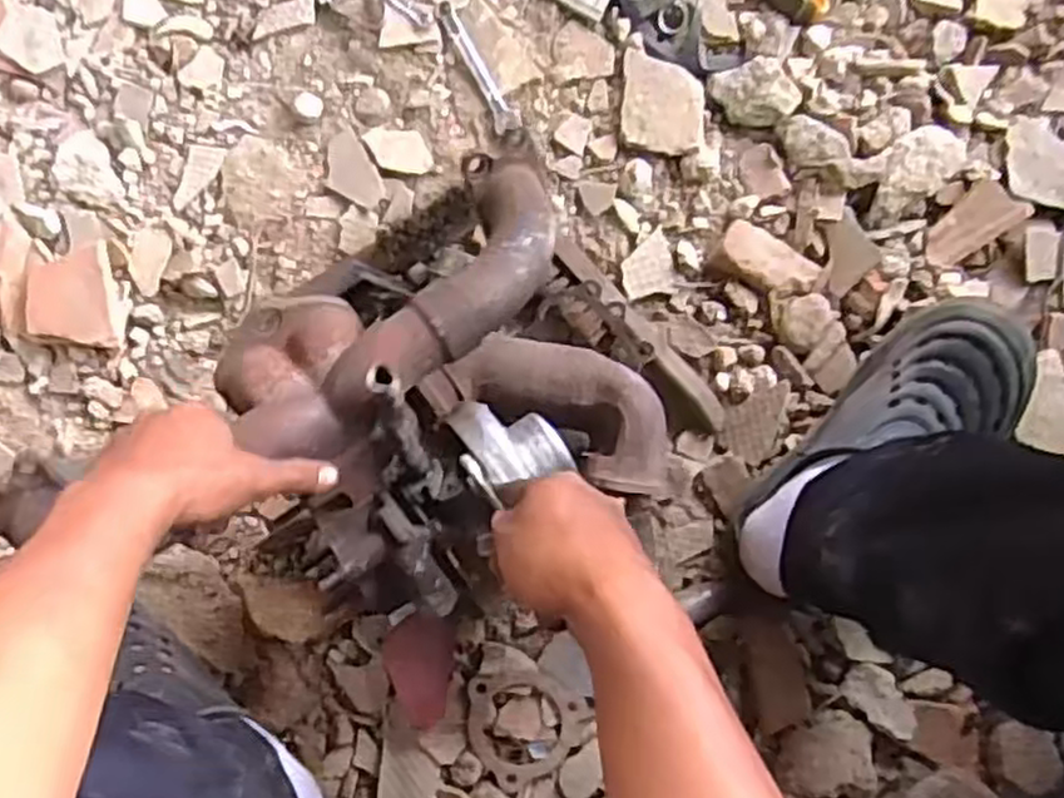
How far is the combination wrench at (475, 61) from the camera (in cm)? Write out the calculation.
Edge pixels: (443, 1), (512, 135)
Physical span across the view: about 12.6 cm
Span in the image = sqrt((512 - 443)^2 + (135 - 1)^2) = 151 px
Focal length: about 910 px
Distance from the camera = focal length * physical span / span in the image = 910 * 12.6 / 151 = 75.9 cm
